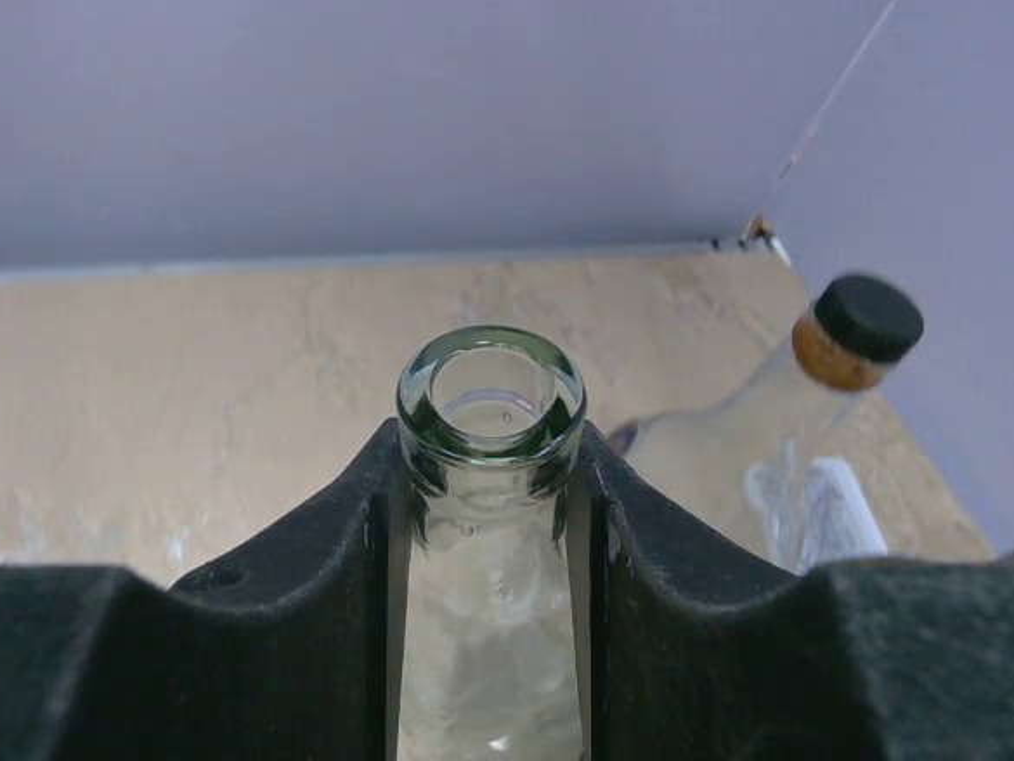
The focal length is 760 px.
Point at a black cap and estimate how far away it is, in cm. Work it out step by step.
Location: (871, 318)
Edge pixels: (833, 281), (905, 353)
Apparent size = √((905 − 833)² + (353 − 281)²) = 102 px
Real size ≈ 2.7 cm
Distance = focal length × real size / apparent size = 760 × 2.7 / 102 = 20.1 cm
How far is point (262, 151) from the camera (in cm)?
49.8
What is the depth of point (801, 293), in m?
0.635
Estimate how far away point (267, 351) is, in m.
0.466
